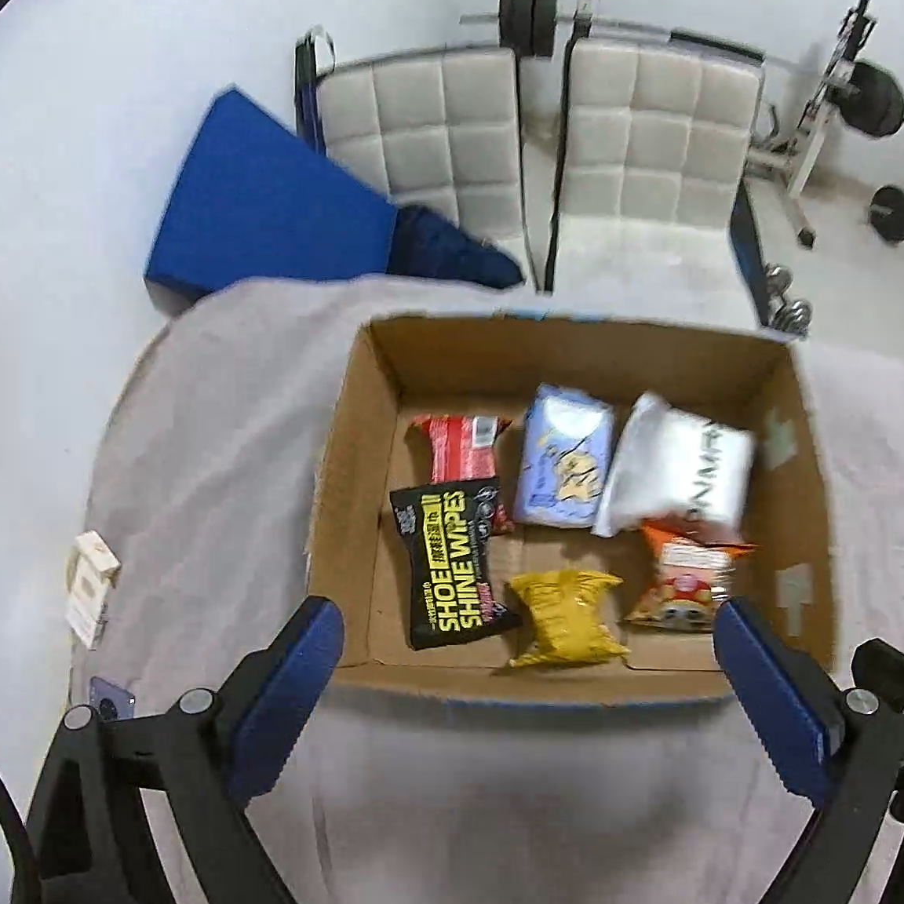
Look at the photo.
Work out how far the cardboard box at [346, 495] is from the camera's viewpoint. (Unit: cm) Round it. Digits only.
32
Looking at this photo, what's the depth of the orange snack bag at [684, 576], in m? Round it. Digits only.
0.31
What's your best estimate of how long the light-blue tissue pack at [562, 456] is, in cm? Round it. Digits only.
11
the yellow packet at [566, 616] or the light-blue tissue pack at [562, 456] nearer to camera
yellow packet
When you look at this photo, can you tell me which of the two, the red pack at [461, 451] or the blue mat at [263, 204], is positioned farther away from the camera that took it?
blue mat
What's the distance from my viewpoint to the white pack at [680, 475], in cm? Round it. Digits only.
33
